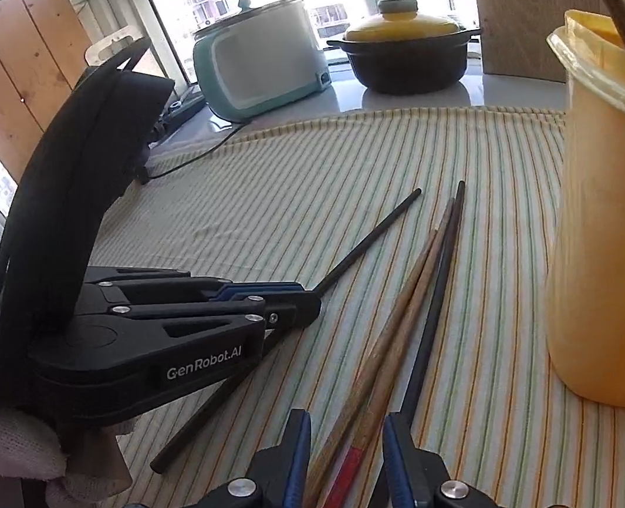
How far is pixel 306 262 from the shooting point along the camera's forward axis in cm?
23.2

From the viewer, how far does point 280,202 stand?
0.957 ft

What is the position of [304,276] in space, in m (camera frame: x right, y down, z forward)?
(-0.005, 0.014, 0.224)

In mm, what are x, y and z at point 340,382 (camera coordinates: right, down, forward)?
(13, 62, 166)

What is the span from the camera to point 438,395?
0.15m

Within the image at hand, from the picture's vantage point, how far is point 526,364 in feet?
0.46

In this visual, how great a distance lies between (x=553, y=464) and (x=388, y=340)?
9.9 cm

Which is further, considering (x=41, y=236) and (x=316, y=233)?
(x=316, y=233)

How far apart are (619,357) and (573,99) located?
8.8cm

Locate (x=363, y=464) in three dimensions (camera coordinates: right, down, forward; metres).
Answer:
(0.021, 0.089, 0.134)

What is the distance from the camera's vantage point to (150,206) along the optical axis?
1.219 feet

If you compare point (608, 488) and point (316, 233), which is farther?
point (316, 233)

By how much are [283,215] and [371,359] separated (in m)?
0.15

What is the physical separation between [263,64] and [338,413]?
16.97 inches

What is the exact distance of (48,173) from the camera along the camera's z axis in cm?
7.5

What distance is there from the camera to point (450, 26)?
1.151ft

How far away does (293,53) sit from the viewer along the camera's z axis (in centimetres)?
43.4

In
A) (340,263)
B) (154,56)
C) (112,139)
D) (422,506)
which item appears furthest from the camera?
(154,56)

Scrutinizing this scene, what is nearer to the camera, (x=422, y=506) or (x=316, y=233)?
(x=422, y=506)

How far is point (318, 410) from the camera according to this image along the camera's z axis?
158 millimetres

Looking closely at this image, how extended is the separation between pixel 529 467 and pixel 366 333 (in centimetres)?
10.4

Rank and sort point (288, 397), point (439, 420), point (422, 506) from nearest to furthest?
point (422, 506) < point (439, 420) < point (288, 397)

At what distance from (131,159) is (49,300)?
0.04 meters
